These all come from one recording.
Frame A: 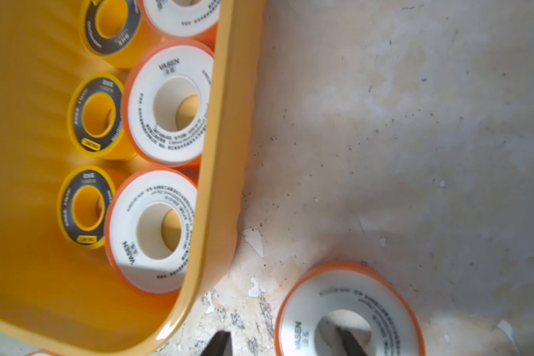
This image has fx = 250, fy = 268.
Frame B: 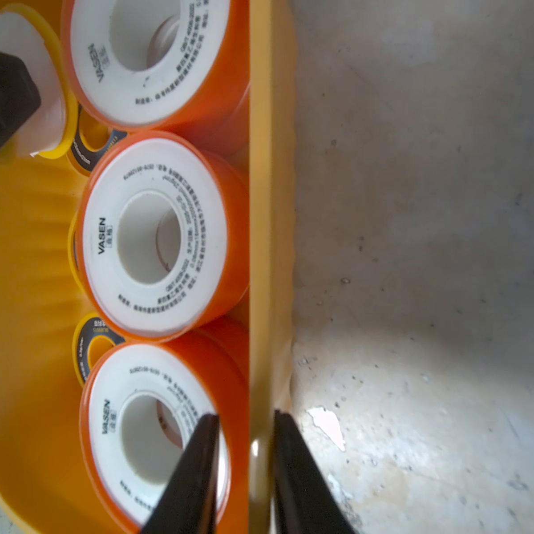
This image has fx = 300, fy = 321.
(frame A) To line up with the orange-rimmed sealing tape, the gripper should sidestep left.
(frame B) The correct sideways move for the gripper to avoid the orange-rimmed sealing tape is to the right.
